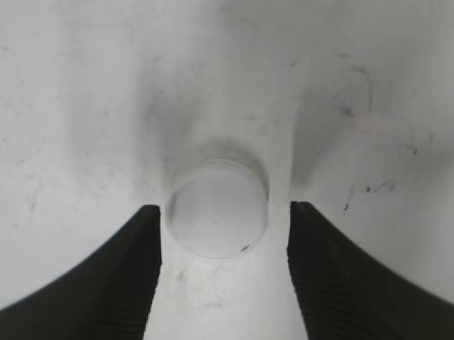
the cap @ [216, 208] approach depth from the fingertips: 0.01 m
